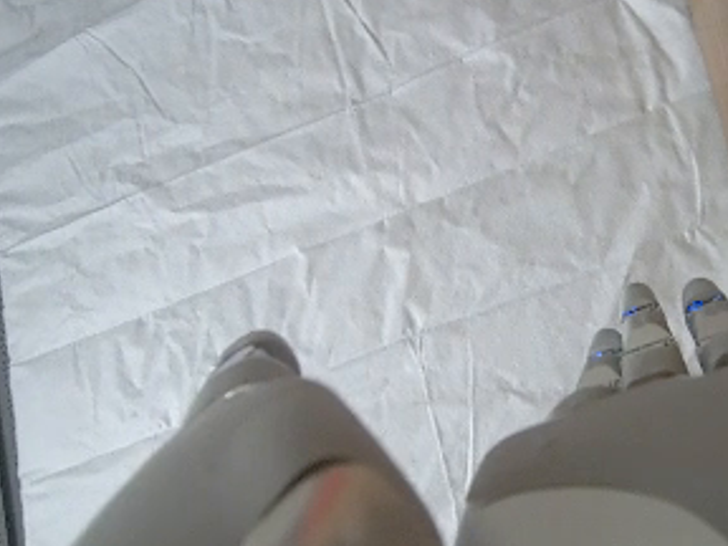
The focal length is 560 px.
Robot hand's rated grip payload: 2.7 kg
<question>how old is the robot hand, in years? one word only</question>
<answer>Unknown</answer>
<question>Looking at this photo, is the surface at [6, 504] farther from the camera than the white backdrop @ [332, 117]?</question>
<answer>Yes.</answer>
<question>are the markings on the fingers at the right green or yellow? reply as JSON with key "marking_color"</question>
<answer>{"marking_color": "neither, they're blue"}</answer>
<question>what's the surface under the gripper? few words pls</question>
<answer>a creased white sheet</answer>
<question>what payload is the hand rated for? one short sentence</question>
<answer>The hand is rated for 2.7 kg.</answer>
